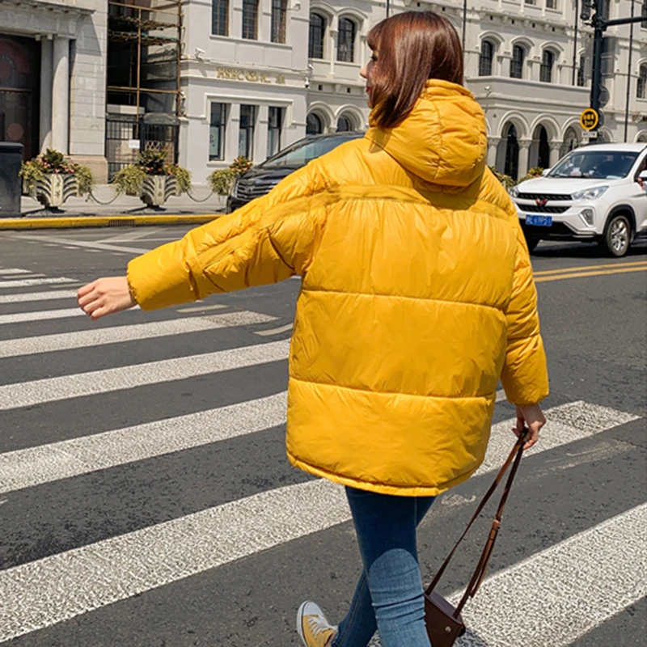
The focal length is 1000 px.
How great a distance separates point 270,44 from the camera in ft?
117

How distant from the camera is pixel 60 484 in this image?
4676 mm

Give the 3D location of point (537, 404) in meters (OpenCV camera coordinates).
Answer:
(0.59, 0.22, 2.75)

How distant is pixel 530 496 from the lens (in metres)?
4.81

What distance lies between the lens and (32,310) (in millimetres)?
8883

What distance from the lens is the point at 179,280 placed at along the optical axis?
2.45 m

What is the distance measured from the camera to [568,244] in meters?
17.2

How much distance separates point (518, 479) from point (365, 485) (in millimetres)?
2822

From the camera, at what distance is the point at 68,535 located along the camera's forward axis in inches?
161

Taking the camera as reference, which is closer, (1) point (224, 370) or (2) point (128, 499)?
(2) point (128, 499)

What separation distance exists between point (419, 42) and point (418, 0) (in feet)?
129

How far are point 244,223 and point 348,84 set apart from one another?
123 feet

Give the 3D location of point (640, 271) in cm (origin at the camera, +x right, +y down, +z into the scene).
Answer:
(428, -70, 1355)

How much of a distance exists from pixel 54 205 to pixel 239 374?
14.8m

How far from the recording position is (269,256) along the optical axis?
95.9 inches

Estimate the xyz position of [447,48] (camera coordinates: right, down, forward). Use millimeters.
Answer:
(295, -652, 2387)

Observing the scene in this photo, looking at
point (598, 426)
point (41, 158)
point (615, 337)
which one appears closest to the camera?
point (598, 426)

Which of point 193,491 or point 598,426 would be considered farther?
point 598,426

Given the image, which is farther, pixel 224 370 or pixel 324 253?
pixel 224 370

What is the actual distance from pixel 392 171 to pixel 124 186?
20443 mm

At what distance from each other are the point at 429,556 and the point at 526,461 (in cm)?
147

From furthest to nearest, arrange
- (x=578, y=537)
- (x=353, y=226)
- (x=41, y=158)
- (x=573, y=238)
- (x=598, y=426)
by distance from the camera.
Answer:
(x=41, y=158) > (x=573, y=238) > (x=598, y=426) > (x=578, y=537) > (x=353, y=226)

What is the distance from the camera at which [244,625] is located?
3.36m
